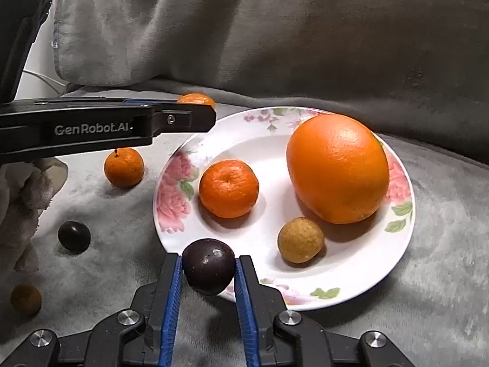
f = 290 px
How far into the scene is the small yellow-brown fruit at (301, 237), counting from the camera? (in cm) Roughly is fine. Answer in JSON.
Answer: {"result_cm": 15}
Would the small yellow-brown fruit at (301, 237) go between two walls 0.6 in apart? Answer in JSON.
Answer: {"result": false}
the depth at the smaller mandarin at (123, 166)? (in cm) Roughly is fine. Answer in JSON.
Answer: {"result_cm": 24}
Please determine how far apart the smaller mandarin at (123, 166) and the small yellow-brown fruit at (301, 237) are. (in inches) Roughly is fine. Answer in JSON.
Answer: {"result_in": 6}
